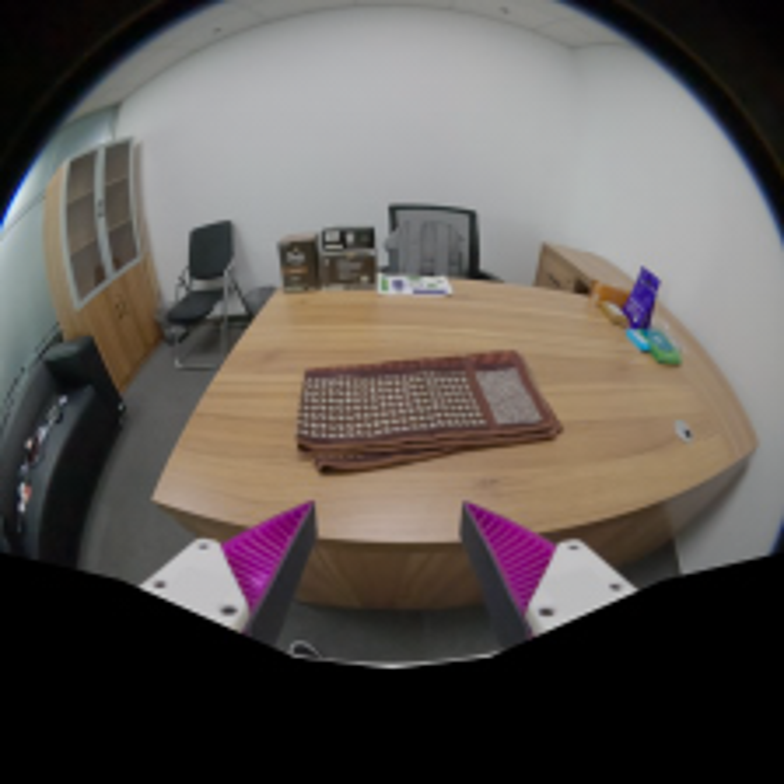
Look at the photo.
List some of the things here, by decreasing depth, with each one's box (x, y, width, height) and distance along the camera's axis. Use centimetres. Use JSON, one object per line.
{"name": "black office chair", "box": [168, 220, 84, 151], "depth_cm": 159.5}
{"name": "wooden side cabinet", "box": [536, 245, 59, 49], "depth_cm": 124.1}
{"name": "black office chair", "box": [382, 203, 118, 81], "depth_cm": 114.4}
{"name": "orange box", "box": [592, 280, 38, 28], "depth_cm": 76.5}
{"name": "brown cardboard box", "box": [322, 248, 56, 42], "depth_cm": 72.3}
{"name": "brown cardboard box", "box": [276, 234, 42, 56], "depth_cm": 69.0}
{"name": "brown folded mat", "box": [298, 350, 266, 122], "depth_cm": 42.1}

